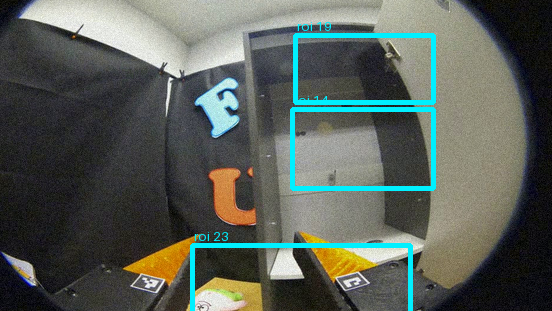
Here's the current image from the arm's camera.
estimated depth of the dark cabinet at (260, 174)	29.2 centimetres
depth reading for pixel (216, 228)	74.4 centimetres
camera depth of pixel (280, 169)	55.6 centimetres
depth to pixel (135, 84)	68.5 centimetres
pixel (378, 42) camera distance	33.7 centimetres
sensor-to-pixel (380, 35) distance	31.4 centimetres
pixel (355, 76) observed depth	57.3 centimetres
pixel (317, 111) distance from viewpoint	57.7 centimetres
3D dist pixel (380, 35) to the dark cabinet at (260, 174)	45.6 centimetres
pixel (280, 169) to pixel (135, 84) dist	83.9 centimetres
